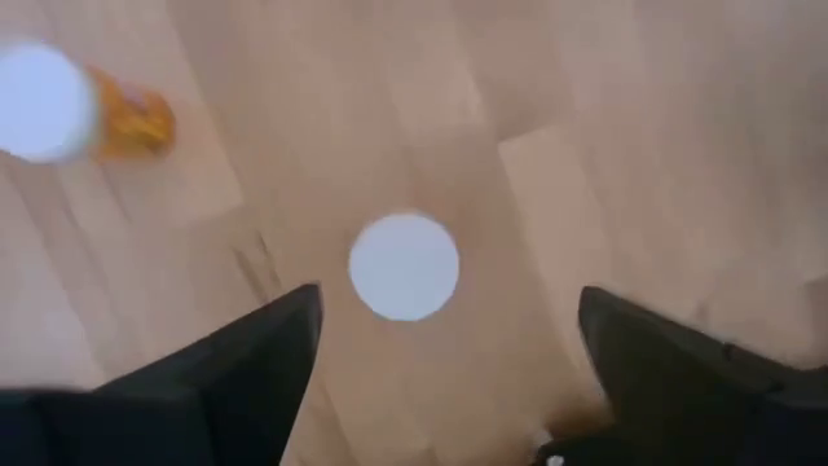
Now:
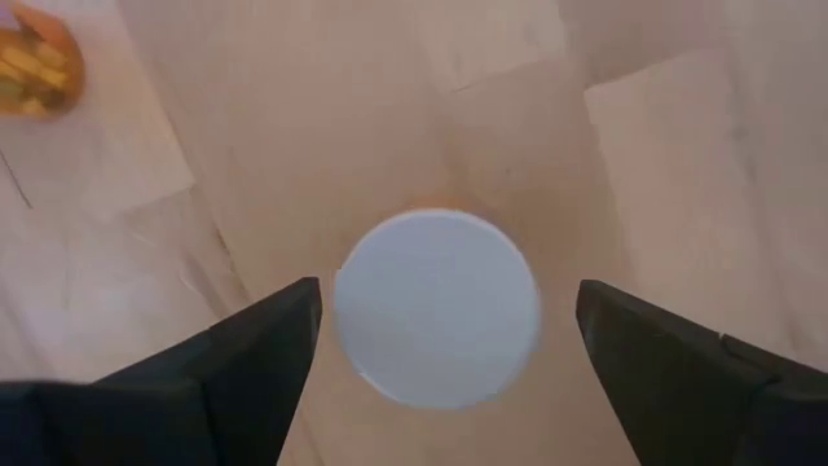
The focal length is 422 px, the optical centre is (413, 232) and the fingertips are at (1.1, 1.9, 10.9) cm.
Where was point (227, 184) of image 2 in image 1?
[266, 202]
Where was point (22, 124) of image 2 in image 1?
[131, 166]
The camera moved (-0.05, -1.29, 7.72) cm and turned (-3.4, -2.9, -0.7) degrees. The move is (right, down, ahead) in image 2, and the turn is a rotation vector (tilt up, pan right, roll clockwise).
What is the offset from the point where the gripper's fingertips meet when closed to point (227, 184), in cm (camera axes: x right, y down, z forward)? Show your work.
Match in image 1: (266, 202)
Lens distortion: small
Corrected for the turn = (266, 202) rotated by (3.4, 2.9, 0.7) degrees = (289, 176)
Disparity in x = 289 − 227 = 62 px
Pixels from centre = 289 − 413 = -124 px
Depth = (focal length × move right − pixels from centre × move ahead) ÷ disparity = (422 × (-0.05) − (-124) × 7.72) ÷ 62 = (-21.1 − (-957.28)) ÷ 62 = 936.18 ÷ 62 = 15.1 cm
Right of the camera = (x − centre x) × depth ÷ focal length = (227 − 413) × 15.1 ÷ 422 = -6.7 cm
Down from the camera = (y − centre y) × depth ÷ focal length = (184 − 232) × 15.1 ÷ 422 = -1.7 cm
Offset = (right, down, depth) − fingertips = (-6.7, -1.7, 15.1) − (1.1, 1.9, 10.9) = (-7.8, -3.6, 4.2) cm
Would closing now pinch that exact spot? no
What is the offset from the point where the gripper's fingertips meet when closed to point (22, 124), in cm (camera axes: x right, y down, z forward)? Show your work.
Match in image 1: (131, 166)
Lens distortion: small
Corrected for the turn = (131, 166) rotated by (3.4, 2.9, 0.7) degrees = (159, 139)
Disparity in x = 159 − 22 = 137 px
Pixels from centre = 159 − 413 = -254 px
Depth = (focal length × move right − pixels from centre × move ahead) ÷ disparity = (422 × (-0.05) − (-254) × 7.72) ÷ 137 = (-21.1 − (-1960.88)) ÷ 137 = 1939.78 ÷ 137 = 14.2 cm
Right of the camera ≈ -13.3 cm
Down from the camera ≈ -3.7 cm
Offset = (right, down, depth) − fingertips = (-13.3, -3.7, 14.2) − (1.1, 1.9, 10.9) = (-14.4, -5.6, 3.3) cm
Would closing now pinch that exact spot? no
